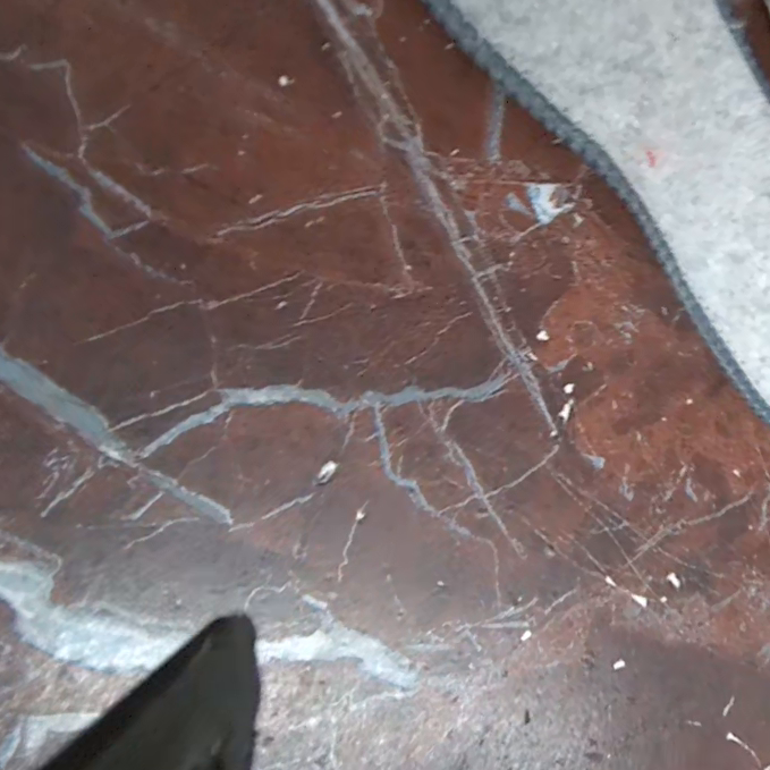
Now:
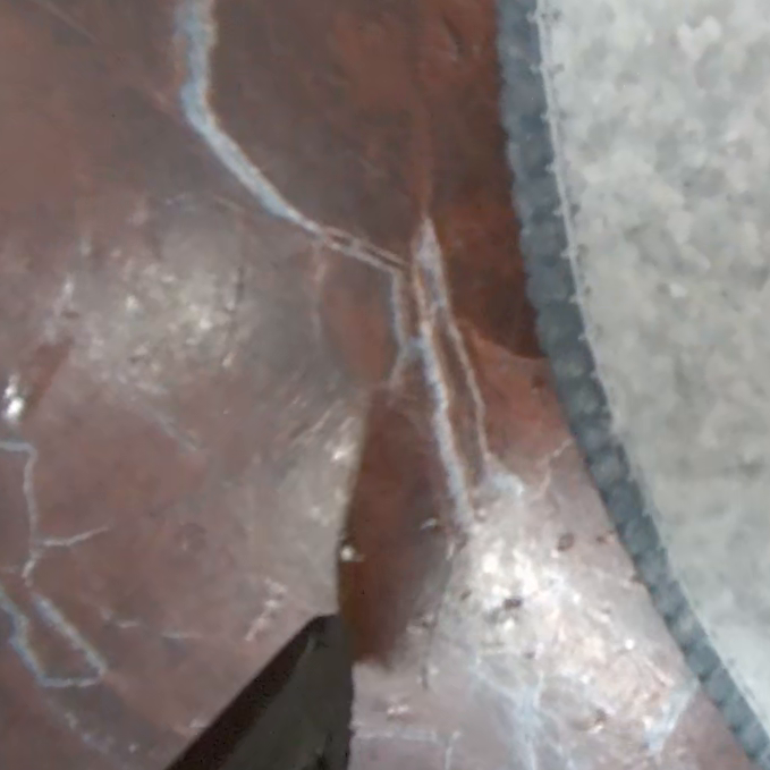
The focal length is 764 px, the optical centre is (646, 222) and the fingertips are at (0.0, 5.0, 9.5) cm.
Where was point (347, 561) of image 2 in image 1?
[284, 86]
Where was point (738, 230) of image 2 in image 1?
out of view
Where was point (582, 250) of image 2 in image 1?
out of view
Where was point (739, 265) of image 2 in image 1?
out of view
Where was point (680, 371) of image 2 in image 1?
out of view
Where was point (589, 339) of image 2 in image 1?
out of view
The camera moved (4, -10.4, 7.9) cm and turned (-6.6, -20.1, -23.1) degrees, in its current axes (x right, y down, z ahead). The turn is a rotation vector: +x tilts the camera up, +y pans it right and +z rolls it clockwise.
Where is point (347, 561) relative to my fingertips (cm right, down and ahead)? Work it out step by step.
In image 1: (284, 86)
Lens distortion: small
Without the rotation = (284, 86) rotated by (6.6, 20.1, 23.1) degrees = (656, -65)
Shift in y = -65 − 561 = -626 px
Pixels from centre = -65 − 222 = -287 px
Depth = (focal length × move down − pixels from centre × move ahead) / shift = (764 × (-10.4) − (-287) × 7.9) / (-626) = (-7945.6 − (-2267.3)) / (-626) = -5678.3 / (-626) = 9.1 cm
Right of the camera ≈ -3.6 cm
Down from the camera ≈ 3.8 cm
From the fingertips = (right, down, depth) − fingertips = (-3.6, 3.8, 9.1) − (0.0, 5.0, 9.5) = (-3.6, -1.2, -0.4) cm
Between the fingers? maybe
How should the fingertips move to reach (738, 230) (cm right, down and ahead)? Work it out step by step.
In image 1: out of view, so can't triangulate
Depth ≈ 7.9 cm
Right of the camera = (x − centre x) × depth / focal length = (738 − 646) × 7.9 / 764 = 1.0 cm
Down from the camera = (y − centre y) × depth / focal length = (230 − 222) × 7.9 / 764 = 0.1 cm
From the fingertips = (right, down, depth) − fingertips = (1.0, 0.1, 7.9) − (0.0, 5.0, 9.5) = (1.0, -4.9, -1.6) cm
Between the fingers? no
